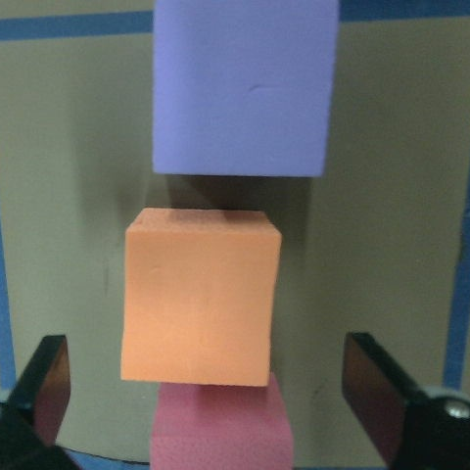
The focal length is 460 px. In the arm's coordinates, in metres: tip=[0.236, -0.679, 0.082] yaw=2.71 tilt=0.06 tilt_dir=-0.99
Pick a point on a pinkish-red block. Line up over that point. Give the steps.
Pinkish-red block: at (209, 426)
Spot straight below the gripper: (205, 324)
Gap right in the picture ~ 0.001 m
Gap up in the picture ~ -0.050 m
Picture right, in the arm's axes = (cos(yaw), sin(yaw)) = (cos(2.71), sin(2.71)) = (-0.908, 0.418)
Picture up, in the arm's axes = (-sin(yaw), cos(yaw)) = (-0.418, -0.908)
Move = gap right * picture right + gap up * picture up = 0.001 * (-0.908, 0.418) + (-0.050) * (-0.418, -0.908) = (0.020, 0.046) m
Goal = tip + move = (0.236, -0.679) + (0.020, 0.046) = (0.256, -0.633) m
Distance to move = sqrt(0.020**2 + 0.046**2) = 0.050 m
Already lined up (within 0.02 m)? 0.050 >= 0.02, so no
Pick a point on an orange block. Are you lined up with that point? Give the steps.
Orange block: at (202, 266)
Spot straight below the gripper: (205, 324)
Gap right in the picture ~ -0.001 m
Gap up in the picture ~ 0.024 m
Picture right, in the arm's axes = (cos(yaw), sin(yaw)) = (cos(2.71), sin(2.71)) = (-0.908, 0.418)
Picture up, in the arm's axes = (-sin(yaw), cos(yaw)) = (-0.418, -0.908)
Move = gap right * picture right + gap up * picture up = -0.001 * (-0.908, 0.418) + 0.024 * (-0.418, -0.908) = (-0.009, -0.022) m
Goal = tip + move = (0.236, -0.679) + (-0.009, -0.022) = (0.227, -0.701) m
Distance to move = sqrt((-0.009)**2 + (-0.022)**2) = 0.024 m
Lined up (within 0.02 m)? 0.024 >= 0.02, so no
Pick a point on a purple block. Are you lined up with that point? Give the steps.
Purple block: at (244, 69)
Spot straight below the gripper: (205, 324)
Gap right in the picture ~ 0.014 m
Gap up in the picture ~ 0.094 m
Picture right, in the arm's axes = (cos(yaw), sin(yaw)) = (cos(2.71), sin(2.71)) = (-0.908, 0.418)
Picture up, in the arm's axes = (-sin(yaw), cos(yaw)) = (-0.418, -0.908)
Move = gap right * picture right + gap up * picture up = 0.014 * (-0.908, 0.418) + 0.094 * (-0.418, -0.908) = (-0.052, -0.080) m
Goal = tip + move = (0.236, -0.679) + (-0.052, -0.080) = (0.184, -0.759) m
Distance to move = sqrt((-0.052)**2 + (-0.080)**2) = 0.095 m
Lined up (within 0.02 m)? 0.095 >= 0.02, so no
